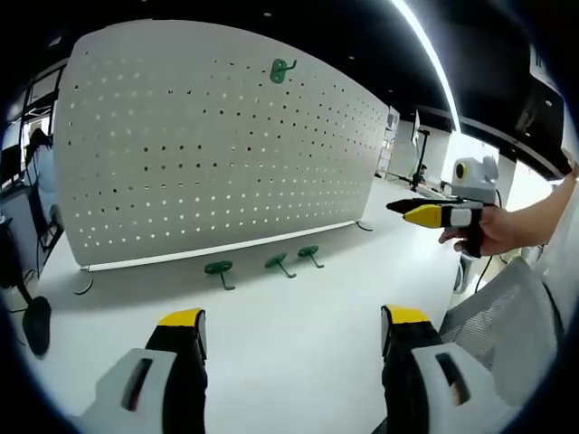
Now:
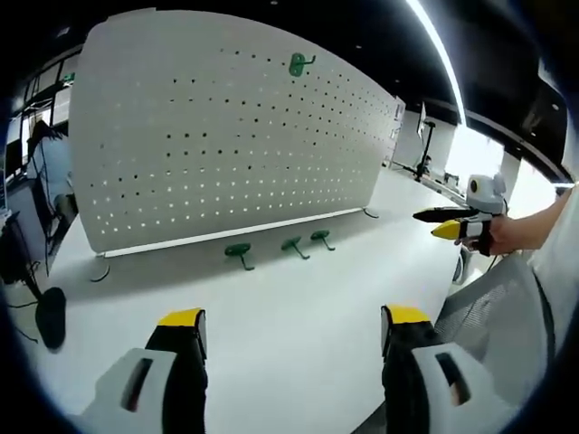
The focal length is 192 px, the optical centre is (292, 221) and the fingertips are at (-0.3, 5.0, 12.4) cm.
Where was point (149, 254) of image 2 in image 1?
[133, 270]
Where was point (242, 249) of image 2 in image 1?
[223, 267]
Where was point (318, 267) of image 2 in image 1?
[307, 283]
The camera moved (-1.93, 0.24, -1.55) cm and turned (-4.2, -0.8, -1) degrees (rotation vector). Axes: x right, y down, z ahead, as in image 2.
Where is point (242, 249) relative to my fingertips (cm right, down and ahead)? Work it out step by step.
In image 1: (223, 267)
Lens distortion: too large to triangulate
Depth by eye ≈ 29.9 cm
Right of the camera ≈ -7.9 cm
Down from the camera ≈ 4.6 cm
From the fingertips = (right, down, depth) - fingertips = (-7.9, 4.6, 29.9) - (-0.3, 5.0, 12.4) = (-7.6, -0.4, 17.5) cm
Is that point where the fingertips would close? no
